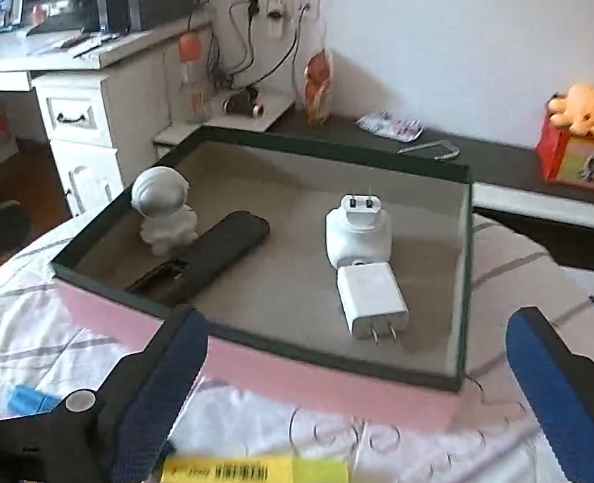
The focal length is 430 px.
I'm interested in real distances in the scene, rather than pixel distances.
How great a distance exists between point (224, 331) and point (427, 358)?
135 mm

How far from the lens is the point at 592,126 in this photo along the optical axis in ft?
2.954

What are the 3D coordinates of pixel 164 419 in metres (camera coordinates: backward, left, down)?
(-0.088, 0.030, 0.040)

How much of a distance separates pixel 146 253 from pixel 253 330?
0.128 m

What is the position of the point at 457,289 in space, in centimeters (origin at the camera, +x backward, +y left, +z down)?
(-30.2, -11.6, 3.6)

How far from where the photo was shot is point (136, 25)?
1.049 meters

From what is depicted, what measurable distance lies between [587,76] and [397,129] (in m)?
0.612

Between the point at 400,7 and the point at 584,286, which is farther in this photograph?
the point at 400,7

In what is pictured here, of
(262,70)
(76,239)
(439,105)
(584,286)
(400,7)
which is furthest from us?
(262,70)

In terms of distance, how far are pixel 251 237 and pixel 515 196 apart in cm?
85.2

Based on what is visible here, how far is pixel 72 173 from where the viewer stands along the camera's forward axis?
117.4cm

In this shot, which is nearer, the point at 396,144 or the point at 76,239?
the point at 76,239

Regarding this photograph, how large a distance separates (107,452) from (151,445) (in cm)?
1.6

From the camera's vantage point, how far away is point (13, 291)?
12.80 inches

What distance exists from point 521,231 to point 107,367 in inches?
39.13

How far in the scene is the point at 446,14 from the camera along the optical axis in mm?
1054

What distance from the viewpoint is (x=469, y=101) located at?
1184mm

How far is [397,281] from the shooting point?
0.335 meters

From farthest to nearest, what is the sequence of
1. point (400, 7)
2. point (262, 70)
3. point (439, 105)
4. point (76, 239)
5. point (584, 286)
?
point (262, 70)
point (439, 105)
point (400, 7)
point (584, 286)
point (76, 239)

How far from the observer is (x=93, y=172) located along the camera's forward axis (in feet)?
3.731

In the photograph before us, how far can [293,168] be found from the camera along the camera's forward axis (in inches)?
17.03

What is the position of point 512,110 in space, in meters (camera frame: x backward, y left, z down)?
(-1.150, -0.645, -0.387)

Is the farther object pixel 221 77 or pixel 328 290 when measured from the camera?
pixel 221 77
